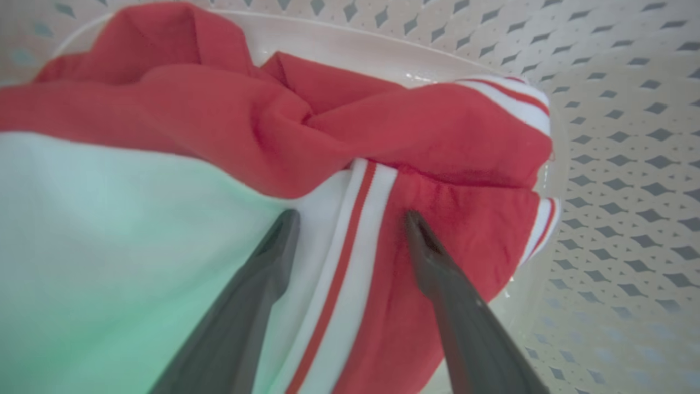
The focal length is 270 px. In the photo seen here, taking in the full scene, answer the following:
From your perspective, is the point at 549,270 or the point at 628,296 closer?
the point at 628,296

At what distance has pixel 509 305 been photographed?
0.163 meters

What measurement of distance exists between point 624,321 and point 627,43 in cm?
12.1

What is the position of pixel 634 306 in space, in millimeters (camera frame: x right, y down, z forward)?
(130, 45, 113)

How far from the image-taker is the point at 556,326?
0.141m

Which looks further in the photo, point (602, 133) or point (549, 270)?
point (549, 270)

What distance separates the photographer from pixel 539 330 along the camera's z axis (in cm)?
14.8

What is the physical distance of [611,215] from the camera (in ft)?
0.401

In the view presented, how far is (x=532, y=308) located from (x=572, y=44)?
13.9cm

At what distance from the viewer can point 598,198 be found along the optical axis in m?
0.127

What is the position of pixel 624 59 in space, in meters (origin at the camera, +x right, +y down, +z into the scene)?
(0.112, -0.061, 0.099)

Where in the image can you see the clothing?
(307, 126)

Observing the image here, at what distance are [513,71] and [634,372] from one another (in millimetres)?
152

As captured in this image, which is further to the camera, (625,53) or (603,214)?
(603,214)

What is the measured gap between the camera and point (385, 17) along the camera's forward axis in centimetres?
10.7

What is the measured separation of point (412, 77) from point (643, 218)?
125 millimetres

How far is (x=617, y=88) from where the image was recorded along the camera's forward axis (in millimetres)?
110

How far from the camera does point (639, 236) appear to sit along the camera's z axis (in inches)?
4.43
